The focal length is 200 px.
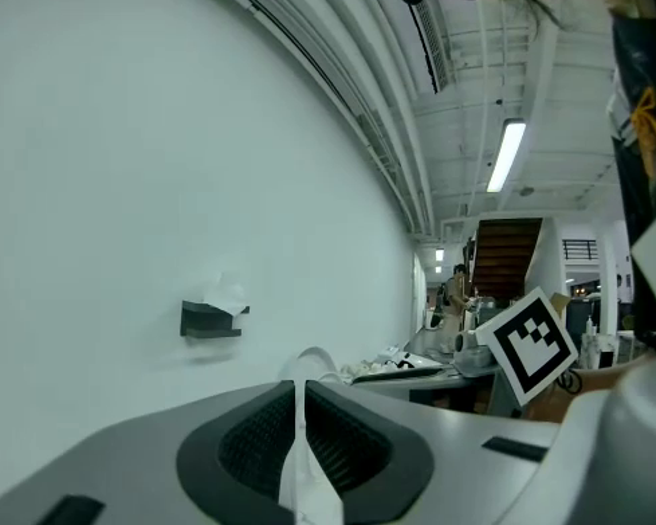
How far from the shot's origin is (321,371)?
727 mm

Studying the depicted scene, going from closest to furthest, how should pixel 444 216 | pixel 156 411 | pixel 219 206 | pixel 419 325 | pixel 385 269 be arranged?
pixel 156 411, pixel 219 206, pixel 385 269, pixel 444 216, pixel 419 325

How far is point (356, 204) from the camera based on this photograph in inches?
64.35

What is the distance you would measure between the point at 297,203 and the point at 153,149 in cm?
64.0

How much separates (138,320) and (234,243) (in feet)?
1.214

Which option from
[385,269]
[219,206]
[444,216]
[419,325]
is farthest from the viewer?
[419,325]

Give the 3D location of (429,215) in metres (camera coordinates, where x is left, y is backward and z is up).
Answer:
(-1.640, -3.146, 0.760)

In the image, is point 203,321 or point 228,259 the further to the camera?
point 228,259

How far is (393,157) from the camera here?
2075 mm

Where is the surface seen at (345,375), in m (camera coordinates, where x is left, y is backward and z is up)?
(-0.130, -1.214, -0.731)

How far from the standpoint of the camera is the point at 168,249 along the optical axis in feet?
1.422

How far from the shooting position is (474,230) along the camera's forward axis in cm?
399.4

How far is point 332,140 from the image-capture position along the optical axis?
1347 mm

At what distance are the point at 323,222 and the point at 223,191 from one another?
2.146 feet

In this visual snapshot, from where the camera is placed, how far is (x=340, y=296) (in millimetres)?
1303

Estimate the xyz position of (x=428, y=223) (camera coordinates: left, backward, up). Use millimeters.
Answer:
(-1807, -3529, 706)

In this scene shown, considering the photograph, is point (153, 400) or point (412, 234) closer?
point (153, 400)

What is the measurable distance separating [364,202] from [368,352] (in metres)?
1.388

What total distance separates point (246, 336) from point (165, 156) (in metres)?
0.628

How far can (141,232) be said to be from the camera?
1.219ft

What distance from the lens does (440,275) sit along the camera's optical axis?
5.307m

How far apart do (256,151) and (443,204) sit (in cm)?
362.6

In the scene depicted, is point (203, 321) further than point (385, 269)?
No
